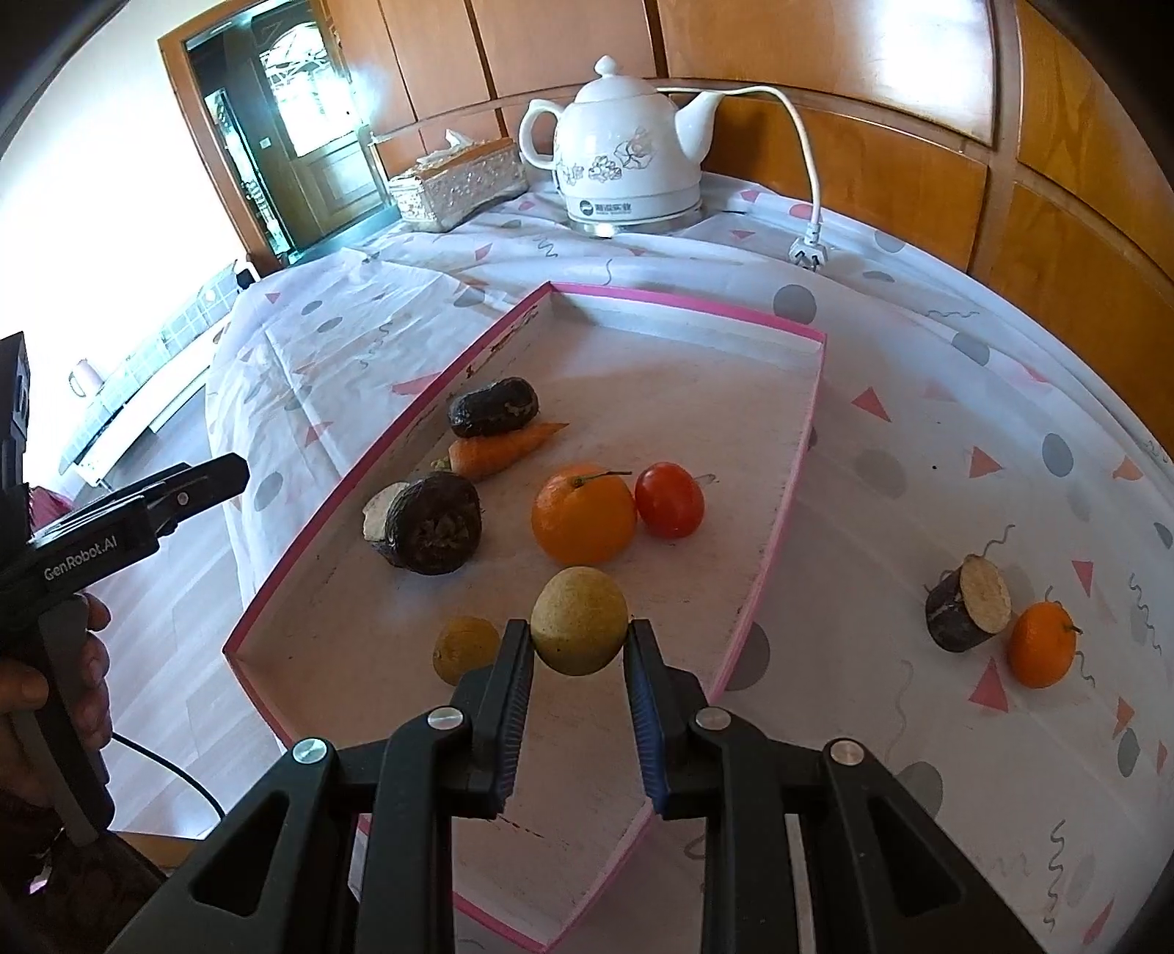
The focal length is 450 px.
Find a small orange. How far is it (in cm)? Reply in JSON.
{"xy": [585, 511], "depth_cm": 16.3}
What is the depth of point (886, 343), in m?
0.23
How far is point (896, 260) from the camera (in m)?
0.29
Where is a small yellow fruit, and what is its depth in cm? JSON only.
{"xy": [580, 610], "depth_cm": 10.8}
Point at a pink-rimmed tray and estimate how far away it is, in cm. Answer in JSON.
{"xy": [703, 385], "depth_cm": 23.6}
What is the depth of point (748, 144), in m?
0.34
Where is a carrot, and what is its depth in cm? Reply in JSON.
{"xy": [475, 459], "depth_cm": 20.8}
